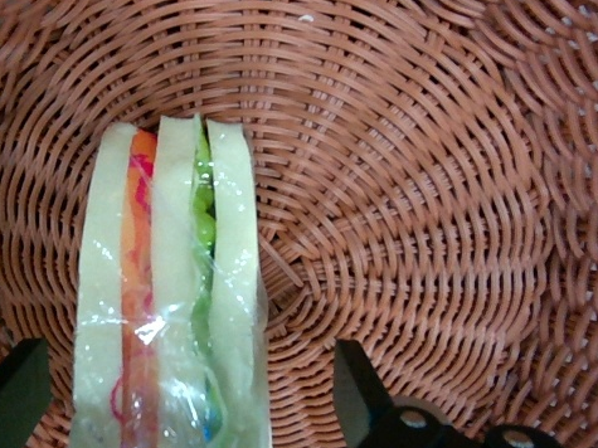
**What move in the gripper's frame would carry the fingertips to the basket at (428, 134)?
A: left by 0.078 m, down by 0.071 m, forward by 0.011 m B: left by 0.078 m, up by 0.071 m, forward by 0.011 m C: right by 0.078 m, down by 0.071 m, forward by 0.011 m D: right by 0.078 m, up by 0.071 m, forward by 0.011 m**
D: right by 0.078 m, up by 0.071 m, forward by 0.011 m

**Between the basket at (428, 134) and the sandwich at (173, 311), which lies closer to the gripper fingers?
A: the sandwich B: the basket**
A: the sandwich

